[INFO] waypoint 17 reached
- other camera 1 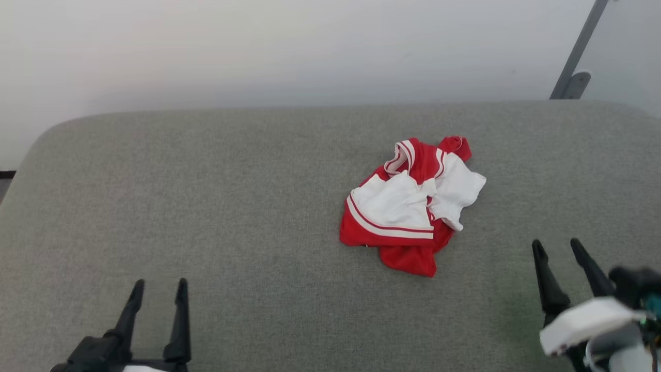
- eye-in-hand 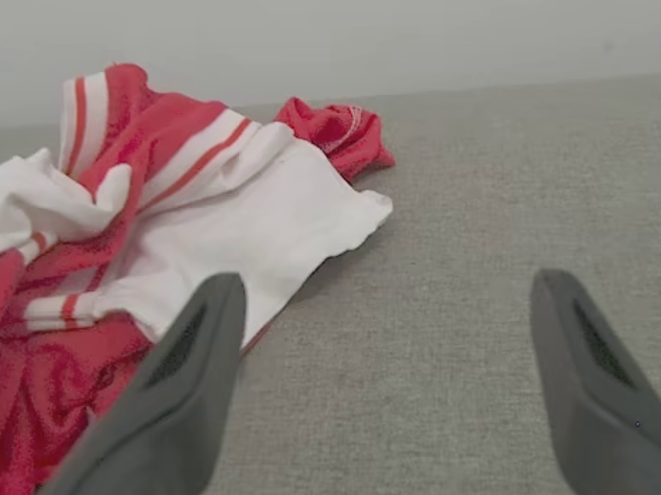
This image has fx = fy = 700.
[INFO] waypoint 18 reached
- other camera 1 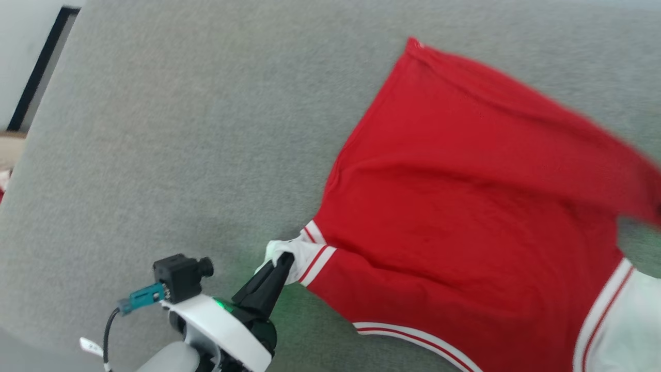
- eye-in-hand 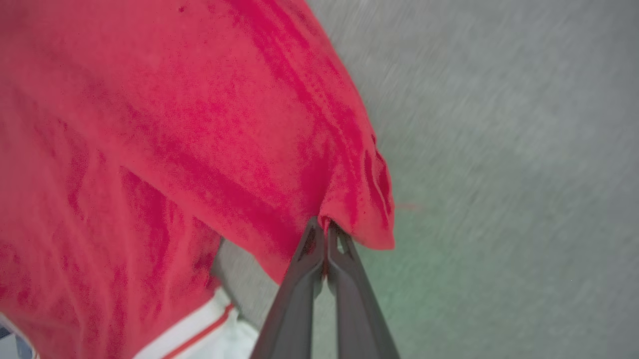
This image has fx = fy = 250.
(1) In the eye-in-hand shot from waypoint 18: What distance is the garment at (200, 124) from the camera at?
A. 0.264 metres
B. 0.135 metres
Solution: B.
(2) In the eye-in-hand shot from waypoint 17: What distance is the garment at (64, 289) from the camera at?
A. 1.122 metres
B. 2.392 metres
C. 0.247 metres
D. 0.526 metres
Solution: C.
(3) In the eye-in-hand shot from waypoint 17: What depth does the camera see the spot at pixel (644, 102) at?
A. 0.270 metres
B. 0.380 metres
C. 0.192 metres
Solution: B.
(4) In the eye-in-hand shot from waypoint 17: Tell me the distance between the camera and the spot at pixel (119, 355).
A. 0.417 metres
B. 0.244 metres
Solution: B.
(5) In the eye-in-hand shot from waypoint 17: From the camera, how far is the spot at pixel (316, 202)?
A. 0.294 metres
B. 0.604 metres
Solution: A.
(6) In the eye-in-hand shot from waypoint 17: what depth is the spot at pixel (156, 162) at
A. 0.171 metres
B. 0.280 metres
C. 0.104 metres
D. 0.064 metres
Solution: B.
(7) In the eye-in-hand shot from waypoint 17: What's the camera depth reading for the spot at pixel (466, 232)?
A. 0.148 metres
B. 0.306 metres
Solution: B.
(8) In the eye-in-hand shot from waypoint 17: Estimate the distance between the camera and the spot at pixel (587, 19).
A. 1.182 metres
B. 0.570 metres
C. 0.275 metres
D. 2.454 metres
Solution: B.
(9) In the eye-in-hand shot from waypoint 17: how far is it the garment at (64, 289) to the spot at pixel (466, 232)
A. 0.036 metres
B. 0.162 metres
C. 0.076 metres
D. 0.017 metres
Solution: B.
